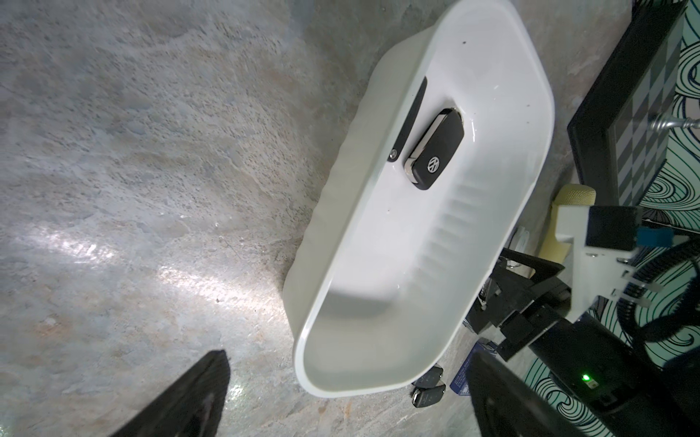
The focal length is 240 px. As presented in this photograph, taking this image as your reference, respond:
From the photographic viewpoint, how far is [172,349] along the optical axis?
166 mm

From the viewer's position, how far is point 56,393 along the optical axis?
141 millimetres

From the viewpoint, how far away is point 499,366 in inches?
3.16

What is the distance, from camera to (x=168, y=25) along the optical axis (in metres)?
0.115

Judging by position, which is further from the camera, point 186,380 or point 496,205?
point 496,205

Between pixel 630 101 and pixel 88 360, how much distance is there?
1.918ft

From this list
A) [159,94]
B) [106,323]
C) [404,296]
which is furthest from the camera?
[404,296]

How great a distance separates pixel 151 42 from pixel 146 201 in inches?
2.86

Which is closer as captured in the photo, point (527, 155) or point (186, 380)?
point (186, 380)

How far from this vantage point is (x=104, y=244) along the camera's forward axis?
13.0cm

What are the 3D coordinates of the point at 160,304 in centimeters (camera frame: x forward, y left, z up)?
(15.3, 11.6, -4.9)

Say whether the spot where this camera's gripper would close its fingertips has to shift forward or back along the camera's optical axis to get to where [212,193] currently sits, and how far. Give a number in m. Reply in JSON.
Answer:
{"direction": "forward", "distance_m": 0.052}

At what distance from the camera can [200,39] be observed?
0.122 metres

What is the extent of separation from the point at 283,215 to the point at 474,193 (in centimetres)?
18.4

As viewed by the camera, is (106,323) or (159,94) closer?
(159,94)

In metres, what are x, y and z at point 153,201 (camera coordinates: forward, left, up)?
(0.134, 0.105, 0.010)

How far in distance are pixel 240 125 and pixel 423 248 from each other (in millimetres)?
201

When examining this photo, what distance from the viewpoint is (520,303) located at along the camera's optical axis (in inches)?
8.86

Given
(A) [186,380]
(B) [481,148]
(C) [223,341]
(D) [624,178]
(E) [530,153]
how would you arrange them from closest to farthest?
1. (A) [186,380]
2. (C) [223,341]
3. (E) [530,153]
4. (B) [481,148]
5. (D) [624,178]

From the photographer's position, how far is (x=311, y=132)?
16.4 centimetres

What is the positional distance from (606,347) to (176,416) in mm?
302

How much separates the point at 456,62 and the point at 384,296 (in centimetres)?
20.4

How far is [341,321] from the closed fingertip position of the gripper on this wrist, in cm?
14.5

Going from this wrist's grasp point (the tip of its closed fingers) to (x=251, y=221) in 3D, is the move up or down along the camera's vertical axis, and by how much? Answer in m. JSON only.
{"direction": "up", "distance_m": 0.050}

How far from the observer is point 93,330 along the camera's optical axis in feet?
0.459

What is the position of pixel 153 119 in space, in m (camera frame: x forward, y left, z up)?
(0.123, 0.096, 0.048)

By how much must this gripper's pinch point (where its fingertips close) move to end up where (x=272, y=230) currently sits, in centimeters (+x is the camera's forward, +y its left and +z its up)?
(7.7, 5.2, 4.5)
